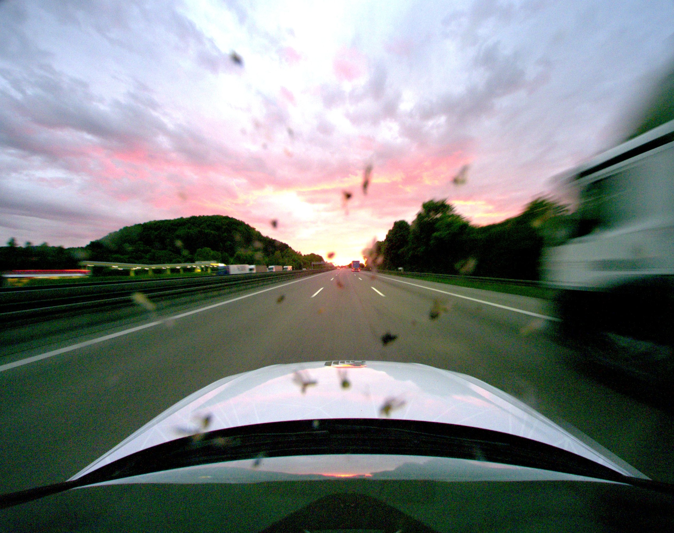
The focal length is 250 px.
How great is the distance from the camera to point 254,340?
546 centimetres

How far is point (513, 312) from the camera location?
27.3 ft

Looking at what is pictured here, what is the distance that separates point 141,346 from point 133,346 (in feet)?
0.57

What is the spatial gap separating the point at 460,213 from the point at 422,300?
36.4 meters

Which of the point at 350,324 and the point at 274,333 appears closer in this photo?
the point at 274,333

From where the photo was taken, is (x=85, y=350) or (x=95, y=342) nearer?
(x=85, y=350)

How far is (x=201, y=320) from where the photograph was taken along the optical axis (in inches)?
304

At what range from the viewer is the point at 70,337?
19.3 ft

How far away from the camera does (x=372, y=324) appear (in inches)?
271

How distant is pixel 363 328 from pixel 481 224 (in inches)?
1320

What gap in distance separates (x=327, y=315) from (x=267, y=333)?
265 cm

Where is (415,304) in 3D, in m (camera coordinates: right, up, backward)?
(3.09, -1.61, -10.51)

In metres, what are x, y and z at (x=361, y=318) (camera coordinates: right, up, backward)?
(0.58, -1.60, -7.60)

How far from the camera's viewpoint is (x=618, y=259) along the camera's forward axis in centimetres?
312

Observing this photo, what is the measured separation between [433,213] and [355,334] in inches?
1527

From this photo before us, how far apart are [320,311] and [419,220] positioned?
123ft

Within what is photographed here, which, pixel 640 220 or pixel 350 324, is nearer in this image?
pixel 640 220

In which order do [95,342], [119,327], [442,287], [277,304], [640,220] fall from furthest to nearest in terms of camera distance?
1. [442,287]
2. [277,304]
3. [119,327]
4. [95,342]
5. [640,220]

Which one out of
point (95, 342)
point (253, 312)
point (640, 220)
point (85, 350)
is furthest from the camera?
point (253, 312)

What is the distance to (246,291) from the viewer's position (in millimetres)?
17319

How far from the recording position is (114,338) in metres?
5.68

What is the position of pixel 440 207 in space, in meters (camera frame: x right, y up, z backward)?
(15.52, 8.94, -39.69)

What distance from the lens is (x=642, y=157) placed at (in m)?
2.88
